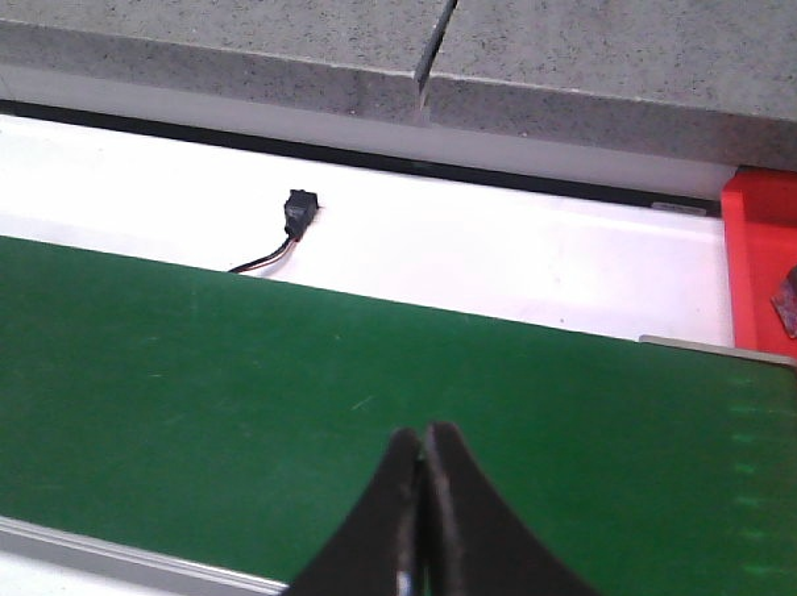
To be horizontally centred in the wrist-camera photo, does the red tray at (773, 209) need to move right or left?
left
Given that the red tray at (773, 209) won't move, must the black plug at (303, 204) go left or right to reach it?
right
